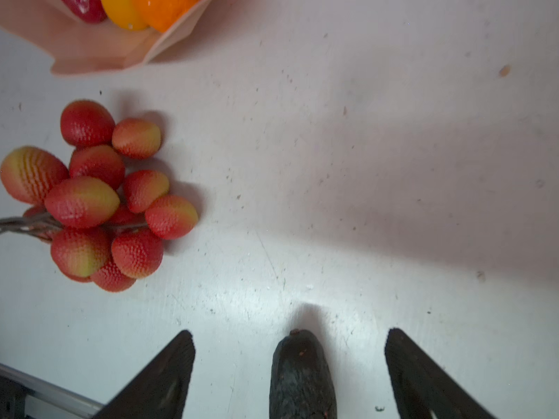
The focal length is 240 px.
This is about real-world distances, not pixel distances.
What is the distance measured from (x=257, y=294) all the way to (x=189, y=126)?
160 mm

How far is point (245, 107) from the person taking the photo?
0.692 feet

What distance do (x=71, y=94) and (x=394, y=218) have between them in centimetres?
35.5

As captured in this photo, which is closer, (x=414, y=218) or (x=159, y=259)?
(x=414, y=218)

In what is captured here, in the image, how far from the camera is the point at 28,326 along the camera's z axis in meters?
0.289

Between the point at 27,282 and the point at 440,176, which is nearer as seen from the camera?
the point at 440,176

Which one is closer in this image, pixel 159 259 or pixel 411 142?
pixel 411 142

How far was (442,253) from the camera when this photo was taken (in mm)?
170

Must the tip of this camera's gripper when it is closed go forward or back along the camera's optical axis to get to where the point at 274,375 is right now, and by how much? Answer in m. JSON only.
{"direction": "forward", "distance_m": 0.077}

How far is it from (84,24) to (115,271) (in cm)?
22.1

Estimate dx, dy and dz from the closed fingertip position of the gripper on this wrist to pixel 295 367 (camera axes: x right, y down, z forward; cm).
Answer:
(0.9, 5.2, 6.8)

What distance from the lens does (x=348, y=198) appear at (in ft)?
0.615

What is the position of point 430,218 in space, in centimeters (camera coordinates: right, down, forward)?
(11.3, 0.6, 17.2)

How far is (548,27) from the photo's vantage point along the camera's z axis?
0.152 meters

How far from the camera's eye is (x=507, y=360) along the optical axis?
0.521 ft

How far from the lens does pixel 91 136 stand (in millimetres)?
200

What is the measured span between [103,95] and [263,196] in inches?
8.11

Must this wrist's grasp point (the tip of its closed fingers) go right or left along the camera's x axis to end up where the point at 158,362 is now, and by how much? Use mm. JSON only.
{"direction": "left", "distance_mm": 41}

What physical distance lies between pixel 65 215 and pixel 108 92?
0.152 metres

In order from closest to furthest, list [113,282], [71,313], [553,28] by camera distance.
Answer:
[553,28], [113,282], [71,313]

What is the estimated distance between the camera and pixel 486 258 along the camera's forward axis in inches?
6.37

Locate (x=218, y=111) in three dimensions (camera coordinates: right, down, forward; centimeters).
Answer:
(-5.6, -8.5, 21.8)

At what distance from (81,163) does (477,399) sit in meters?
0.338

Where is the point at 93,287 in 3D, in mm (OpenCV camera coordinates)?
(-199, 79, 261)

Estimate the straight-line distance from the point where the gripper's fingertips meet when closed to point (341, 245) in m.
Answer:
0.109

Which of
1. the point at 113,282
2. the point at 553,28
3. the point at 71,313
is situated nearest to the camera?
the point at 553,28

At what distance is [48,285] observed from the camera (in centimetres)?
28.0
